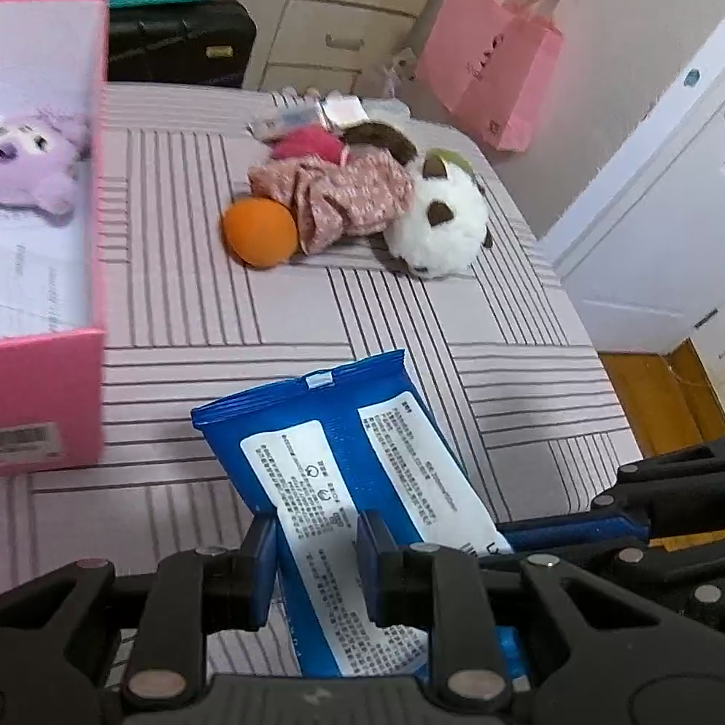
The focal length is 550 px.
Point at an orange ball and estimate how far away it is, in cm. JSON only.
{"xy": [262, 237], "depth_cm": 30.4}
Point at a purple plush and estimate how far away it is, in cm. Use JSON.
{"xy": [18, 162], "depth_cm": 26.2}
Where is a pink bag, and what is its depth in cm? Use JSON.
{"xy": [489, 60], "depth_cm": 84.6}
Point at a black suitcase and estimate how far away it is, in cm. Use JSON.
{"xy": [189, 43], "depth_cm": 74.0}
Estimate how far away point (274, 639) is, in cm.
22.9
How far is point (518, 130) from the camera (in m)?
0.863
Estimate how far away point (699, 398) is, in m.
1.488
